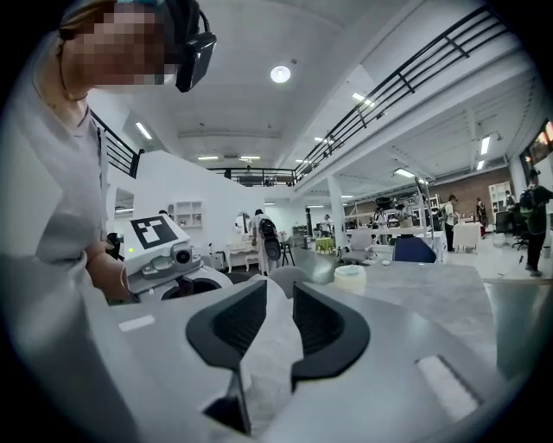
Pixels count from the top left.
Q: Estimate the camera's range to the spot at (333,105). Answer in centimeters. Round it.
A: 304 centimeters.
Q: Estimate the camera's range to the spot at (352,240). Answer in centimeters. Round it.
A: 241 centimeters.
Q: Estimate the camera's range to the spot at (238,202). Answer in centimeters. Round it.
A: 361 centimeters.
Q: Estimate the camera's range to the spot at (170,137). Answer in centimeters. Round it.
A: 376 centimeters.
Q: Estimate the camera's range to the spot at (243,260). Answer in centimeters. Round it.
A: 326 centimeters.
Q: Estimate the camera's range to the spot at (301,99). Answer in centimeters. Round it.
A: 319 centimeters.
